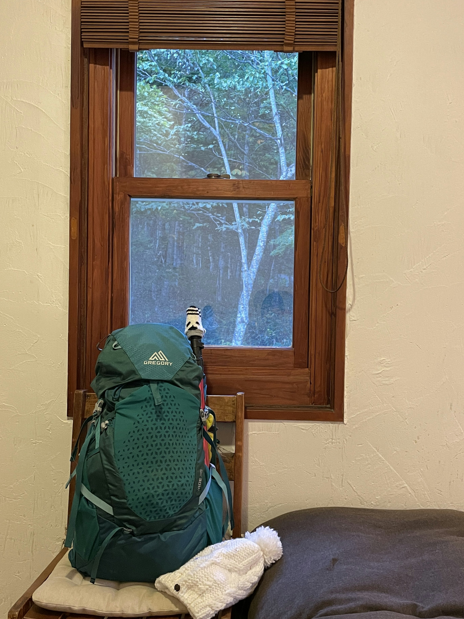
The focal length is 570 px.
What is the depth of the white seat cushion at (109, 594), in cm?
125.9
